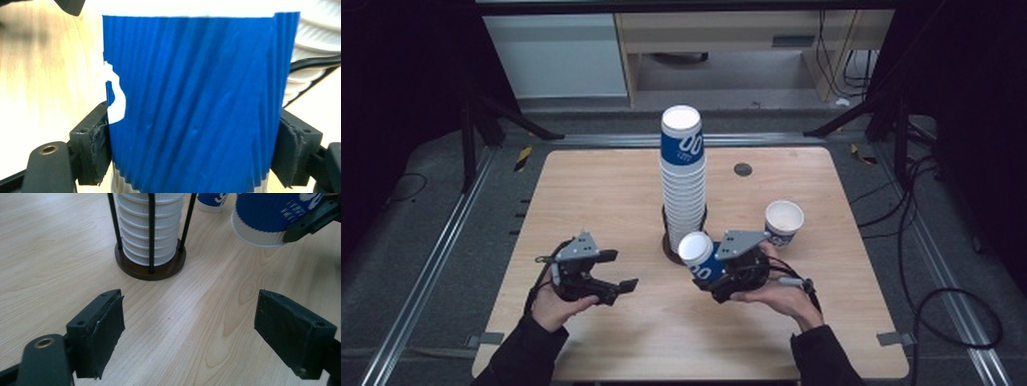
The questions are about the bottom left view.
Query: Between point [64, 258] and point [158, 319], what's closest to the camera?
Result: point [158, 319]
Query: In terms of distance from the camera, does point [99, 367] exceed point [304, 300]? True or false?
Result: false
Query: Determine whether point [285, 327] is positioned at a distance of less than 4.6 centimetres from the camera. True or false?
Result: false
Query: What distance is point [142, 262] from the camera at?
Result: around 24 centimetres
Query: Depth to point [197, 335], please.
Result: around 20 centimetres
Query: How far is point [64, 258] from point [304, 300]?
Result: around 36 centimetres
